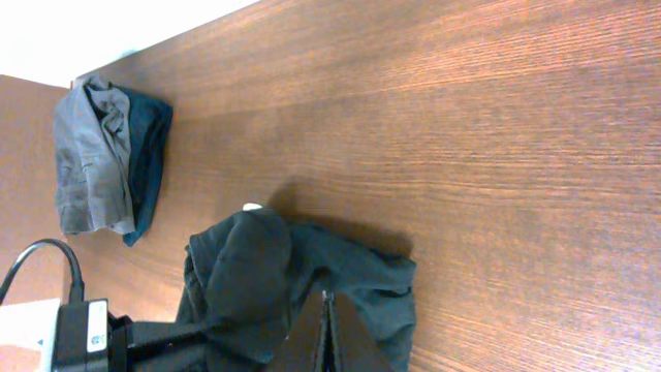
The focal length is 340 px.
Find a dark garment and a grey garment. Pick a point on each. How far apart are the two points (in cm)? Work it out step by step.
Dark garment: pixel (262, 259), depth: about 29.1 cm
Grey garment: pixel (93, 140), depth: about 52.8 cm
Gap across the image: about 34.4 cm
Depth gap = 52.8 - 29.1 = 23.7 cm
Straight-line distance = sqrt(gap across the image^2 + depth gap^2) = sqrt(34.4^2 + 23.7^2) = 41.8 cm
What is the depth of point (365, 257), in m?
0.310
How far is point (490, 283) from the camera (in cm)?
27.2
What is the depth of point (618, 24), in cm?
23.0
